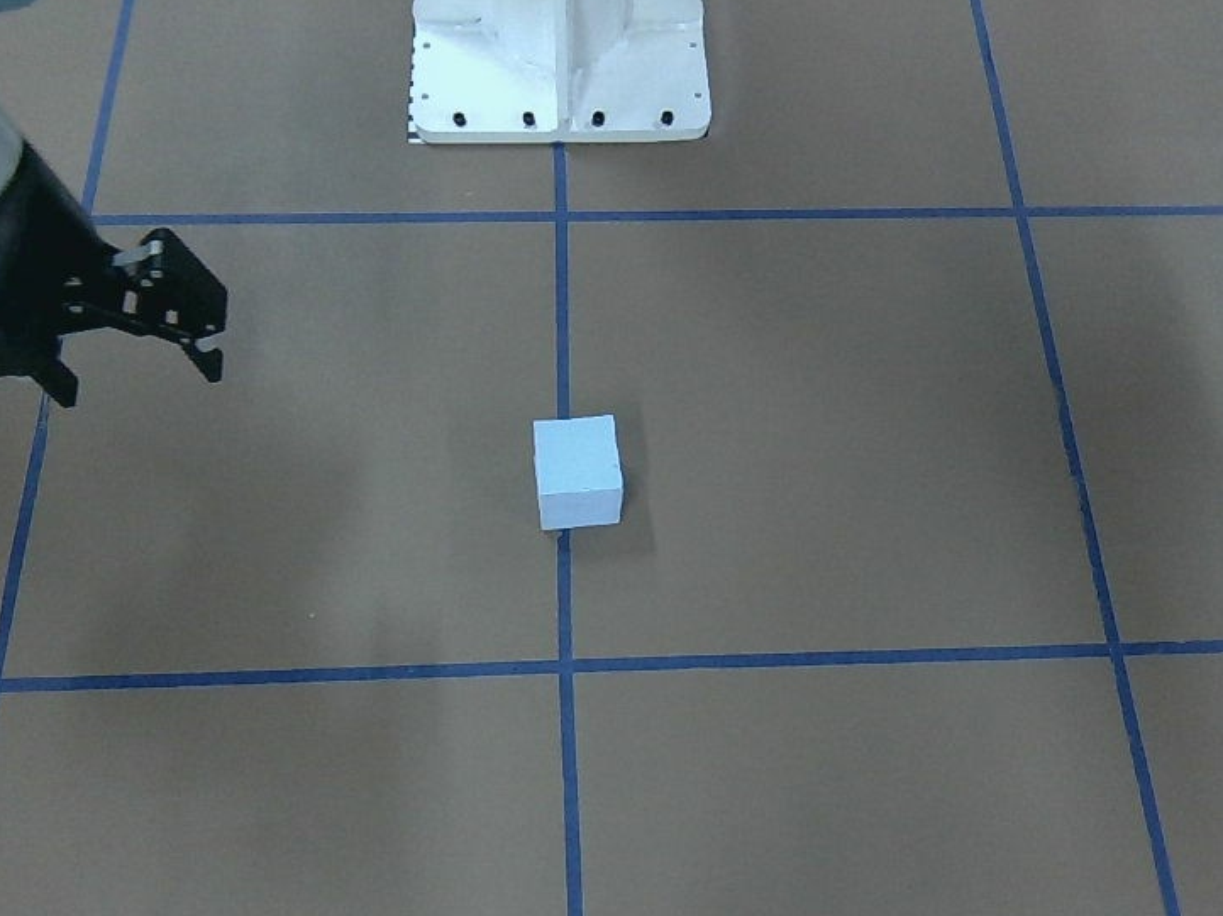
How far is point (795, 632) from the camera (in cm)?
85.2
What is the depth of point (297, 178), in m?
1.00
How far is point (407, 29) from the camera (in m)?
1.07
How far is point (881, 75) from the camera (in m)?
1.08
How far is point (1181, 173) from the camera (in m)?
1.05
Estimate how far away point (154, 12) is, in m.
1.07
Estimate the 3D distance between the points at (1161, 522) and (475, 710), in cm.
54.2
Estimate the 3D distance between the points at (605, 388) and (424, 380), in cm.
14.3
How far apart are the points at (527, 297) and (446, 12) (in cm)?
29.7
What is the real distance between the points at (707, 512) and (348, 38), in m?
0.57
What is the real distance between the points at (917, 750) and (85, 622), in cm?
59.9
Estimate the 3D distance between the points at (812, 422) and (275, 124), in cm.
53.5
